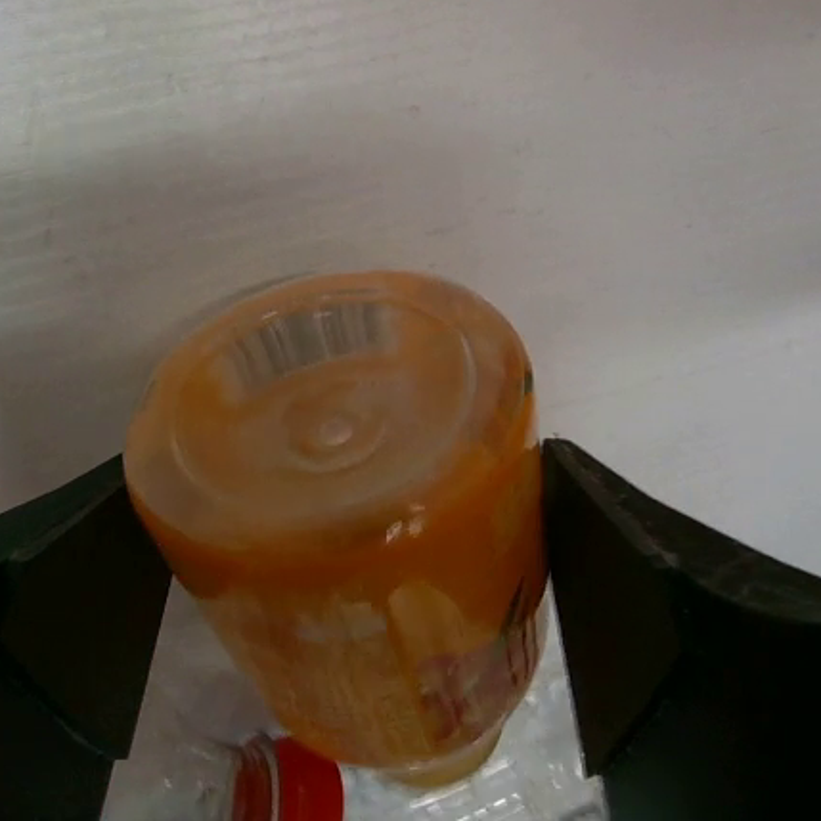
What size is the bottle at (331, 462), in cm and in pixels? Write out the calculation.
Physical size ≈ 9.0 cm
Opposite edges: (320, 275), (351, 764)
Size in the image = √((351 - 320)² + (764 - 275)²) = 490 px
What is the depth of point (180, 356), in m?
0.136
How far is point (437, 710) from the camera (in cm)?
12.3
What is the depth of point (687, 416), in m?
0.208
